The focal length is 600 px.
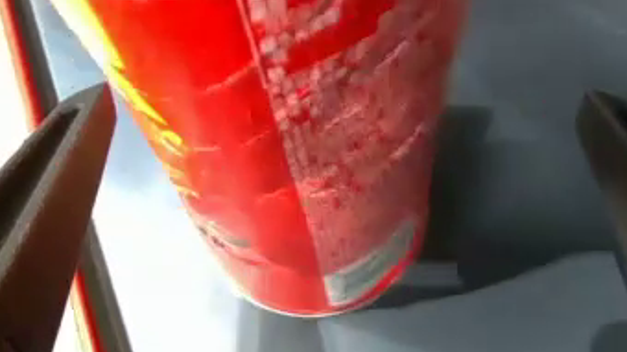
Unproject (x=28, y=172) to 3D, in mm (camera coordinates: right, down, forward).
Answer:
(-45, -1, 95)

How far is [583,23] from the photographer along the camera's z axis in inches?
8.39

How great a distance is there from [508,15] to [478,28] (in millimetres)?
13

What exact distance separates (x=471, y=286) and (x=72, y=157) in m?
0.121

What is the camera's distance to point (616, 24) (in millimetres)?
211

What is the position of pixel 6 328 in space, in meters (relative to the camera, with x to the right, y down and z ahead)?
(-0.039, 0.020, 0.078)

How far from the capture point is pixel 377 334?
174 millimetres

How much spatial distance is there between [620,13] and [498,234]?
0.326 ft

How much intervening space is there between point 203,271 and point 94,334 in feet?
0.119

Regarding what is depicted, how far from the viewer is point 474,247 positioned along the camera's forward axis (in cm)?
18.2

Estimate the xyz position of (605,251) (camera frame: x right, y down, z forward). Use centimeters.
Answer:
(8.5, 2.2, 17.8)

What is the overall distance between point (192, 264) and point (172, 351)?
2.6cm

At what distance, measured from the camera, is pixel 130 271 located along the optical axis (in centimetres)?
18.9

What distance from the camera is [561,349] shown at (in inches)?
6.60

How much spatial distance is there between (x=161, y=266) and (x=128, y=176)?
3.5 centimetres

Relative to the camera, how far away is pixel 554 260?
0.178 meters

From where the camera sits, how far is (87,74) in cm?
21.4

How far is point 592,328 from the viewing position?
0.555 feet
